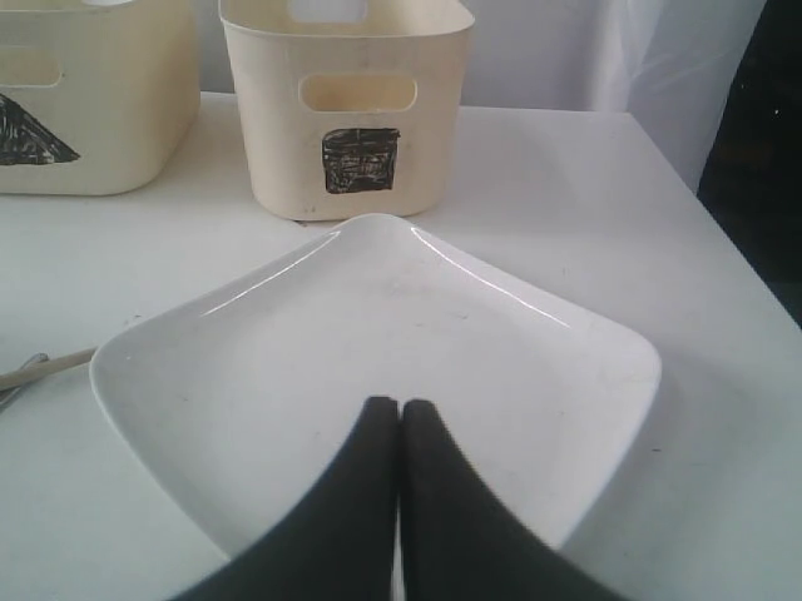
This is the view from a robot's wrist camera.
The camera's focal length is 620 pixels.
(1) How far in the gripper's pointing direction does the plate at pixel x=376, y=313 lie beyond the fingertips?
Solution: About 10.7 inches.
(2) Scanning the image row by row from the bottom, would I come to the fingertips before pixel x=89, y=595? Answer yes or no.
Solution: No.
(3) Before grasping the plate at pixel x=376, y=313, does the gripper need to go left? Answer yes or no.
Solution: yes
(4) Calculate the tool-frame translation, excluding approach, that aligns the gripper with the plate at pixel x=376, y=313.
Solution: Left by 0.5 inches, then down by 3.8 inches.
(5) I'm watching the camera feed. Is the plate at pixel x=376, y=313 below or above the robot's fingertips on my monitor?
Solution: Above.
